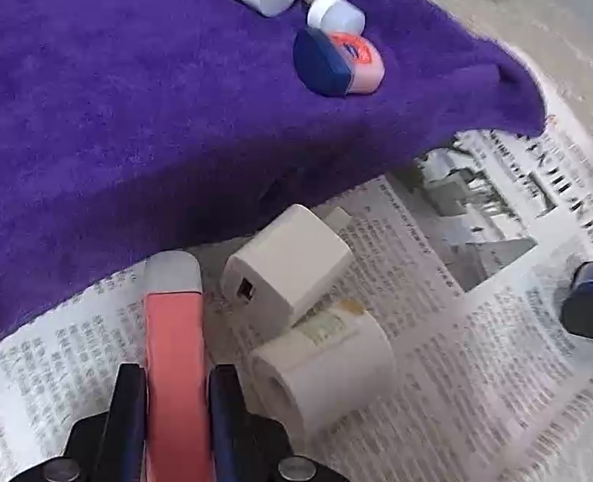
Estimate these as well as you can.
| the purple towel @ 65,90 / the charger plug @ 287,272 distance | 12.1 centimeters |
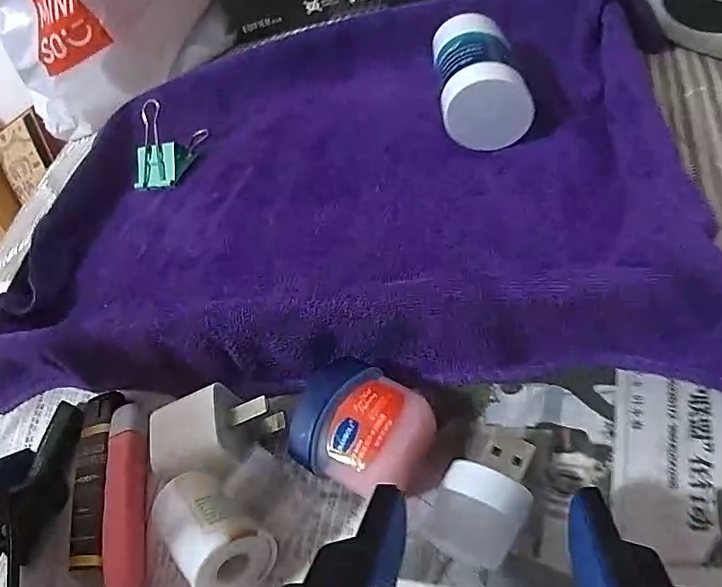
| the pink Vaseline tub @ 366,423 / the point at 338,197 distance | 11.7 centimeters |
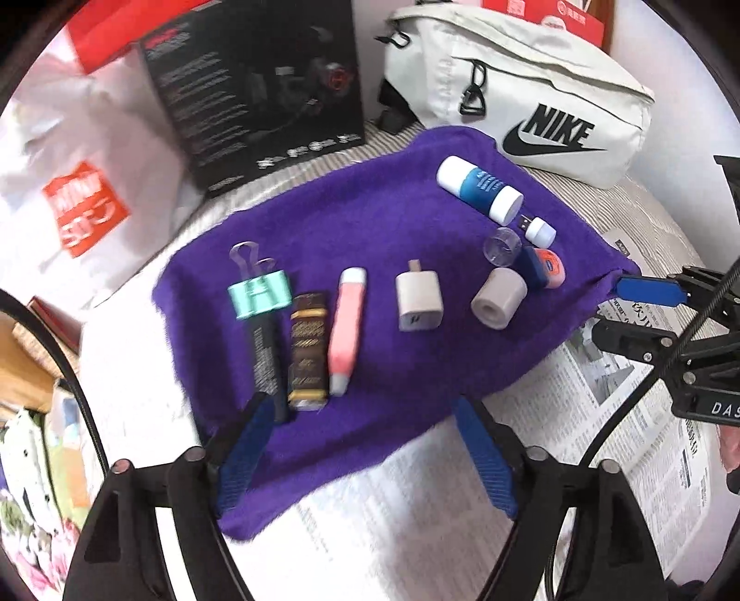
| the purple towel @ 370,222 / the pink tube @ 347,333 distance | 11.0 centimeters |
